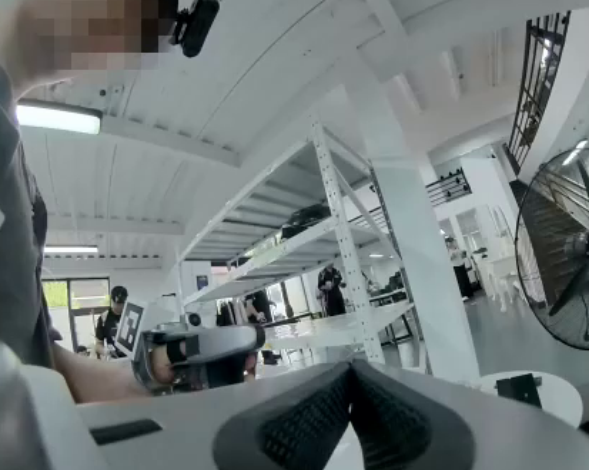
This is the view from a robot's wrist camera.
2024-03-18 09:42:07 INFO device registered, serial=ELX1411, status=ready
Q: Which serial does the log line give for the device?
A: The log line gives the serial as ELX1411.
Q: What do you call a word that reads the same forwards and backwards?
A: A palindrome
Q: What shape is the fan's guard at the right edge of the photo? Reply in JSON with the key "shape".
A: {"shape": "round"}
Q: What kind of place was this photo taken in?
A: It was taken in a large indoor space with white walls and a high white ceiling, like a workshop or warehouse.
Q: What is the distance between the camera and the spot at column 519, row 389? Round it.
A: 0.3 meters
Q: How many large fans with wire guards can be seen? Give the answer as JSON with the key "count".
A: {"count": 1}
